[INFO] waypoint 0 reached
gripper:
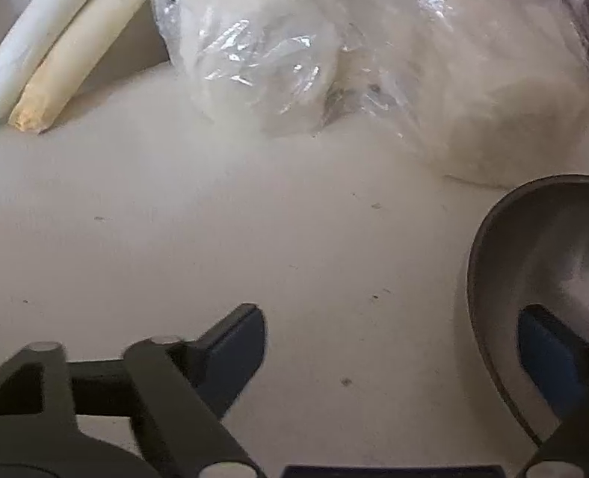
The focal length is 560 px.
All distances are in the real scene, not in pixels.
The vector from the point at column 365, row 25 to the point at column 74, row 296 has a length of 15.2cm.
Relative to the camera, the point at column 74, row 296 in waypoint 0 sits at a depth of 18.9cm.
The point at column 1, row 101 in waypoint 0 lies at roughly 21.8cm from the camera.
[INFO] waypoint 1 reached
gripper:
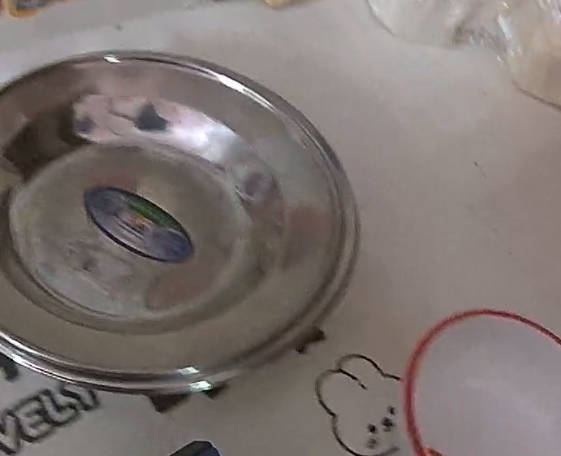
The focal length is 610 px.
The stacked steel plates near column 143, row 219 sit 24.4cm from the camera.
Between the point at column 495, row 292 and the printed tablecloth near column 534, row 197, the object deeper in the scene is the printed tablecloth near column 534, row 197.
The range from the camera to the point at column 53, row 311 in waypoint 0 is 18.3cm.
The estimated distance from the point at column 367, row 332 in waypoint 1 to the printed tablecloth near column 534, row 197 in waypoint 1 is 16.0cm.
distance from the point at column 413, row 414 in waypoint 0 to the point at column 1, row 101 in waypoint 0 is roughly 20.9cm
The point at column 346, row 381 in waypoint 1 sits 22.9cm from the camera.
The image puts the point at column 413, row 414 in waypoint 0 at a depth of 17.7cm.
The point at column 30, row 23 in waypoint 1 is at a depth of 30.6cm.
